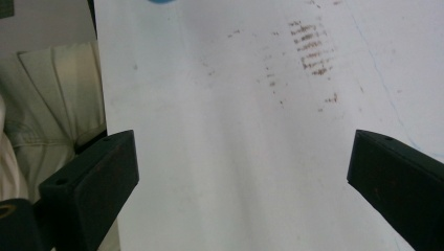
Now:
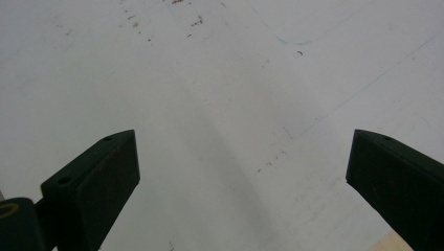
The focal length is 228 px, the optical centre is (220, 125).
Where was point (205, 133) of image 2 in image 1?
[309, 212]
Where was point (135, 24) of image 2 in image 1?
[272, 83]
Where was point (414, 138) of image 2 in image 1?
out of view
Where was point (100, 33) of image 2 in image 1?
[237, 82]
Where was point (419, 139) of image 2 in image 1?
out of view
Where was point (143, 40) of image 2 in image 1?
[275, 100]
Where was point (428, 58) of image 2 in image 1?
out of view
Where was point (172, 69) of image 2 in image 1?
[294, 137]
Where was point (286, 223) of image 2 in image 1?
out of view
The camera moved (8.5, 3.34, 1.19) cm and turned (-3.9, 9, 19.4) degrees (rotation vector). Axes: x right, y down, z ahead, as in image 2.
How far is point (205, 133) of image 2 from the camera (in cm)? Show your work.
In image 1: (309, 212)
Lens distortion: small
With the camera's turn undone = (309, 212) rotated by (3.9, -9, -19.4) degrees = (288, 165)
Parallax in x = 288 − 205 = 83 px
Pixels from centre = 288 − 220 = 68 px
Depth = (focal length × move right − pixels from centre × move ahead) / parallax = (228 × 8.5 − 68 × 1.19) / 83 = (1938 − 80.92) / 83 = 1857.08 / 83 = 22.4 cm
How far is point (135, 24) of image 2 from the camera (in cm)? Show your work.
In image 1: (272, 83)
Lens distortion: small
With the camera's turn undone = (272, 83) rotated by (3.9, -9, -19.4) degrees = (217, 59)
Parallax in x = 217 − 135 = 82 px
Pixels from centre = 217 − 220 = -3 px
Depth = (focal length × move right − pixels from centre × move ahead) / parallax = (228 × 8.5 − (-3) × 1.19) / 82 = (1938 − (-3.57)) / 82 = 1941.57 / 82 = 23.7 cm
